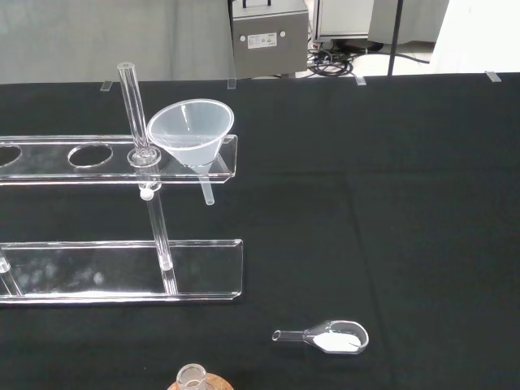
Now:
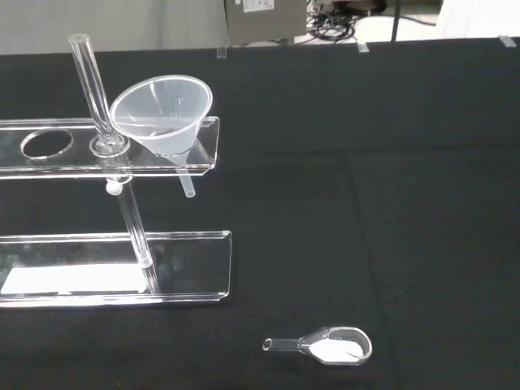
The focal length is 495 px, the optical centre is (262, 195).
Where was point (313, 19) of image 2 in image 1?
[313, 56]
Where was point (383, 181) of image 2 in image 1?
[379, 198]
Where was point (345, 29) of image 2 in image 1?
[344, 66]
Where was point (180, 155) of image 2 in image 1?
[204, 166]
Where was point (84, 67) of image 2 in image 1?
[128, 90]
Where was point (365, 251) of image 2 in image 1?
[362, 258]
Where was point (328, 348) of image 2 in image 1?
[329, 339]
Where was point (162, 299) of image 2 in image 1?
[182, 297]
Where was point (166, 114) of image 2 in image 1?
[193, 132]
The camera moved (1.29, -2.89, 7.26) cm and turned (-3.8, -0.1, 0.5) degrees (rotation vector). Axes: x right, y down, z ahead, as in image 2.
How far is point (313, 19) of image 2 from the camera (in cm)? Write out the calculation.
In image 1: (313, 56)
Lens distortion: small
With the camera's turn undone = (313, 56) rotated by (3.8, 0.1, -0.5) degrees = (314, 19)
Shift in x = 314 - 313 = 1 px, too small to triangulate
Estimated depth ≈ 227.6 cm
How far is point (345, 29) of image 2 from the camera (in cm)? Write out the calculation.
In image 1: (344, 66)
Lens distortion: small
With the camera's turn undone = (344, 66) rotated by (3.8, 0.1, -0.5) degrees = (345, 29)
Shift in x = 345 - 345 = 0 px, too small to triangulate
Estimated depth ≈ 221.7 cm
